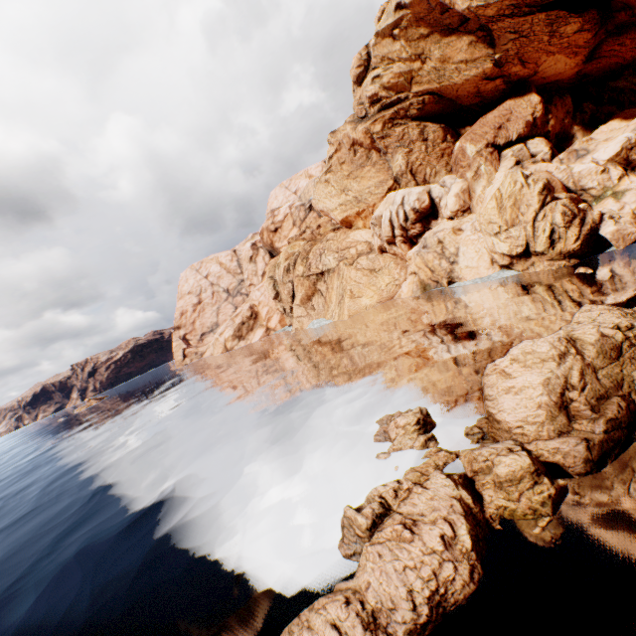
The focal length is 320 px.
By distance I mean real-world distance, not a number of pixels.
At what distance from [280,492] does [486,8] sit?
39424 mm

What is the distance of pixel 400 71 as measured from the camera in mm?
38625

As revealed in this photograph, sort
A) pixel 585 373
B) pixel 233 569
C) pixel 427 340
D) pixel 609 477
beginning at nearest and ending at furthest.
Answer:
pixel 609 477 < pixel 585 373 < pixel 233 569 < pixel 427 340

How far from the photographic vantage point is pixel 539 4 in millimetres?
26000

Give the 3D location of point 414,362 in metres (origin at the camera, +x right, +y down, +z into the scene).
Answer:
(5.73, 2.62, 18.81)

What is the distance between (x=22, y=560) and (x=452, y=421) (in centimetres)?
2157

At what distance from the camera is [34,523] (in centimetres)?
2006

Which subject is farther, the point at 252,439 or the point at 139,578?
the point at 252,439

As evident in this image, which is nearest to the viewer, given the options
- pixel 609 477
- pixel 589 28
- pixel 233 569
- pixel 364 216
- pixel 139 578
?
pixel 609 477

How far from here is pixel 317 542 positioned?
9.05m

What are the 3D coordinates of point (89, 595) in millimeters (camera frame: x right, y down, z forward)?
(-7861, 9574, 10961)

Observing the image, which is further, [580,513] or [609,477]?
[609,477]

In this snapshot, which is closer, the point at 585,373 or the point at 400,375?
the point at 585,373

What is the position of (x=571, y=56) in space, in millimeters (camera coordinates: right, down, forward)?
(24053, -24806, 30125)

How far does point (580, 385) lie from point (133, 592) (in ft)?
48.3

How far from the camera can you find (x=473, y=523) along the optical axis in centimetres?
712

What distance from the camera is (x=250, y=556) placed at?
9.60 m

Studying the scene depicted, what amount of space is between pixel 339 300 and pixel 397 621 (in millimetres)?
43907

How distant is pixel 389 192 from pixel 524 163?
20.4m

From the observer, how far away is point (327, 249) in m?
56.2

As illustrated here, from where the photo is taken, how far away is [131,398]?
63031 millimetres

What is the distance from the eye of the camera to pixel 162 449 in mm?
23344

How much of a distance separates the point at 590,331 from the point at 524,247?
20.5 metres
